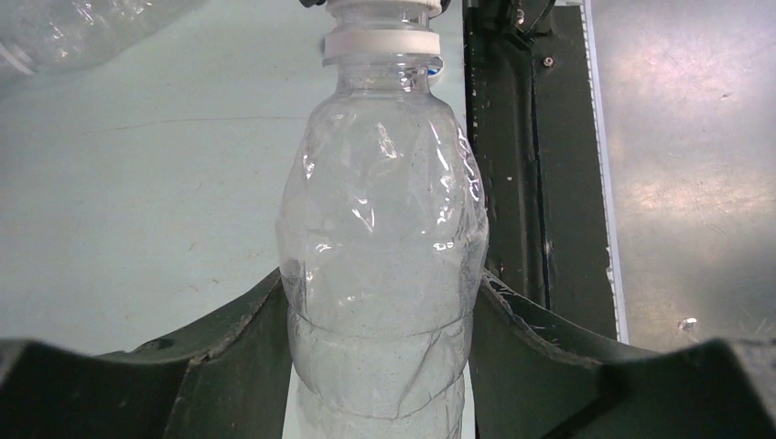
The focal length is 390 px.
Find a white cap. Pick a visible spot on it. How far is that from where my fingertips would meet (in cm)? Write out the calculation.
Where the fingertips would meet: at (384, 267), depth ~ 14.9 cm
White cap: at (381, 40), depth ~ 9.2 cm
Forward = object depth - fingertip depth = 9.2 - 14.9 = -5.7 cm
Right of the fingertips ~ 0.0 cm
Down from the fingertips ~ -6.0 cm
Distance = sqrt(forward**2 + right**2 + down**2) = sqrt((-5.7)**2 + 0.0**2 + (-6.0)**2) = 8.3 cm
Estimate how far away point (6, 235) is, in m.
0.331
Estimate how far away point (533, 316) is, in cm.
9.1
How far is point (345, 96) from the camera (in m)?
0.100
